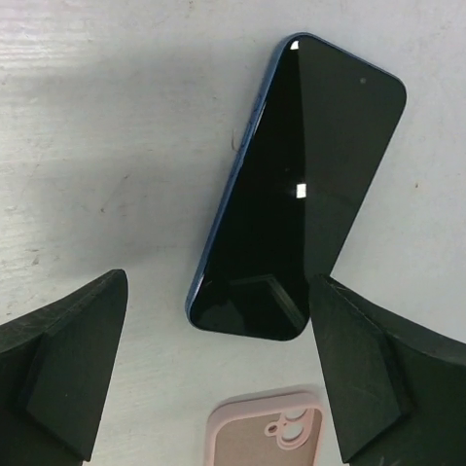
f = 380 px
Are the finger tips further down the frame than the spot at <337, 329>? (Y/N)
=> N
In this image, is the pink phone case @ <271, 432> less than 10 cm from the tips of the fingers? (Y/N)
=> N
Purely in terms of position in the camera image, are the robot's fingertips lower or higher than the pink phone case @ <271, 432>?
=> higher
